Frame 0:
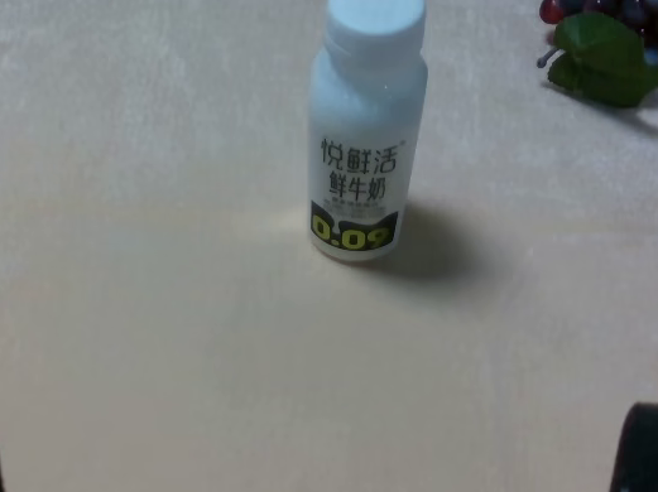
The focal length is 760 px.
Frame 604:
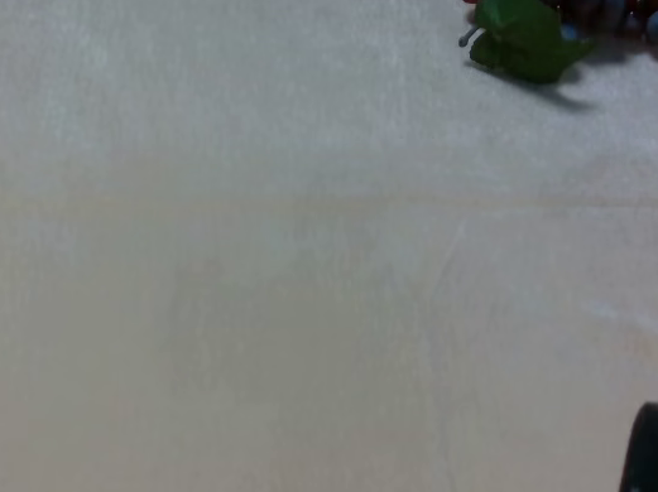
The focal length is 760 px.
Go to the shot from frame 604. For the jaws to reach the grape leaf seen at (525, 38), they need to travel 14 cm right, 3 cm up and 35 cm forward.
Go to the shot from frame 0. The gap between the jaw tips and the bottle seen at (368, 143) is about 23 cm.
